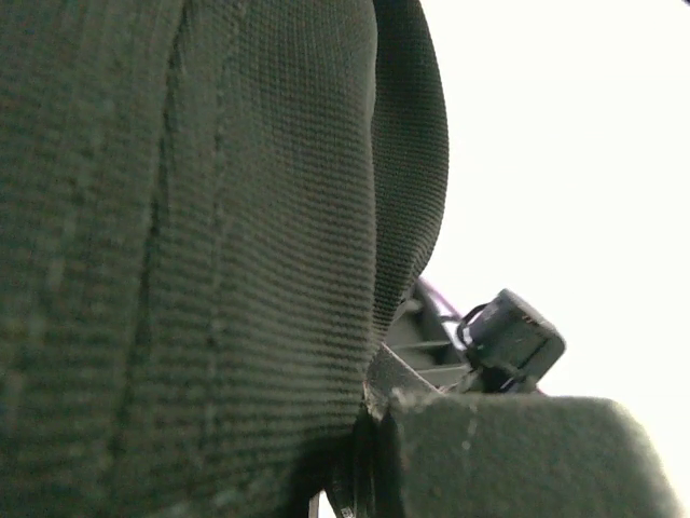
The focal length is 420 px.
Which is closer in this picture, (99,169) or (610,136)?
(99,169)

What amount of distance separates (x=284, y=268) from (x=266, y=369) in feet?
0.059

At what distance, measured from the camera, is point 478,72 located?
66.9 cm

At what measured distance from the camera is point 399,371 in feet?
0.299

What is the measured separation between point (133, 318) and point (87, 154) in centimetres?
1.9

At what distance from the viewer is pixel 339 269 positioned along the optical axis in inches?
3.16

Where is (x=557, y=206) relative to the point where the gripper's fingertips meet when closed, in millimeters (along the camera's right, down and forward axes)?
(331, -110, 500)

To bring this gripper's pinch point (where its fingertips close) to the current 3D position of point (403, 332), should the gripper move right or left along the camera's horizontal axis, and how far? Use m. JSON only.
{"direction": "right", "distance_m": 0.045}

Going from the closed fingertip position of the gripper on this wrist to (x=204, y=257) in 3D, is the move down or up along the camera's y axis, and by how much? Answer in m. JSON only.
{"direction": "up", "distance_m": 0.020}

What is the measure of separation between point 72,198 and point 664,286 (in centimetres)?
75.7

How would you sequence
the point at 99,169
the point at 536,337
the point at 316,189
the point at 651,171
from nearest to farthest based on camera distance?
the point at 99,169
the point at 316,189
the point at 536,337
the point at 651,171

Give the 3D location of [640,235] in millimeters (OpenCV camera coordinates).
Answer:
(437, -44, 617)

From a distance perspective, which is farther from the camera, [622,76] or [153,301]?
[622,76]

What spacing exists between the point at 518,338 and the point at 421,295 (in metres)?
0.092

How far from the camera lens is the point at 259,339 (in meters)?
0.062

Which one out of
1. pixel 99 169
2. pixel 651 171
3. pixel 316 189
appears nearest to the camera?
pixel 99 169

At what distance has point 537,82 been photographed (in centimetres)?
64.4

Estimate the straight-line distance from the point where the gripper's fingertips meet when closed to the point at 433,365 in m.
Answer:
0.175

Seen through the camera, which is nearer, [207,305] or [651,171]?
[207,305]

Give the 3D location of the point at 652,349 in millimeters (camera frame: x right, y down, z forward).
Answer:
(458, 126, 621)

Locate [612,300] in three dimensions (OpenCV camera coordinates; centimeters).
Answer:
(40.6, 5.4, 63.5)

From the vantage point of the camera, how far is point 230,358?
0.057 m

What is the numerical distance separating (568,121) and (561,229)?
16.5 centimetres

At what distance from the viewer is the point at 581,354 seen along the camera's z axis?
25.63 inches

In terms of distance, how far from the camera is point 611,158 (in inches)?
24.48

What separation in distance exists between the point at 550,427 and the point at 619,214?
2.349 ft

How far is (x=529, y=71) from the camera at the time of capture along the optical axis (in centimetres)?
64.7
